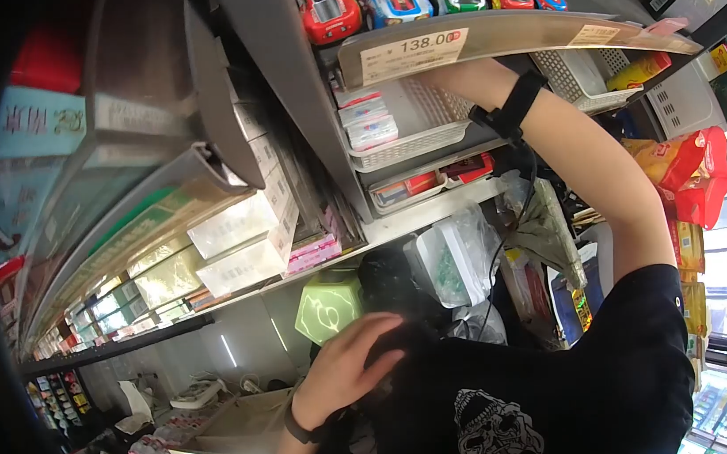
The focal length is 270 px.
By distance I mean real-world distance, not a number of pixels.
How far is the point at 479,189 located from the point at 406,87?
0.39 m

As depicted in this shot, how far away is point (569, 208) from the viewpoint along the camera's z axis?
1.453 ft

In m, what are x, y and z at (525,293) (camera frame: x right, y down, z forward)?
(0.645, 0.282, 0.939)

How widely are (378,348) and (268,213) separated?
1390mm

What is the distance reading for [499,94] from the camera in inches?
7.58

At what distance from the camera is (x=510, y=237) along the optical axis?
693 millimetres

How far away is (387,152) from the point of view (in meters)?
0.32

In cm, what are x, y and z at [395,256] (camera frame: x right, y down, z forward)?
(13.3, 12.7, 115.3)

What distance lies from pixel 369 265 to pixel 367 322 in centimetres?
88.4

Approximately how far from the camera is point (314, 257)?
24.7 cm

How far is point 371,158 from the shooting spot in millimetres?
318

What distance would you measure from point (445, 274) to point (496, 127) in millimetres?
477

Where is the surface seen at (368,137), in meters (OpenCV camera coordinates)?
(0.004, -0.095, 0.278)

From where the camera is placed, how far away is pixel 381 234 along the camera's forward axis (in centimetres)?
65.7

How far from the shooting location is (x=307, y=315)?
98.0cm

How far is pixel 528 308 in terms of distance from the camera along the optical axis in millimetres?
936

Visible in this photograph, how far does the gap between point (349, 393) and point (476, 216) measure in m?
0.48

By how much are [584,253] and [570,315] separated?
0.18 metres
